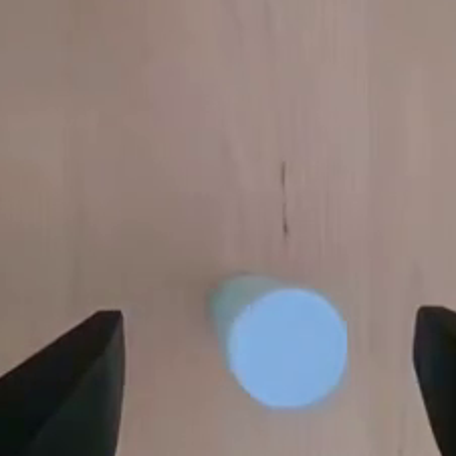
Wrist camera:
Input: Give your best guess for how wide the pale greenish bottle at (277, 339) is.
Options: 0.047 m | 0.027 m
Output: 0.027 m
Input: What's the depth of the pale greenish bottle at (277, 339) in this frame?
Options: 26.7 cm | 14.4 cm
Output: 14.4 cm
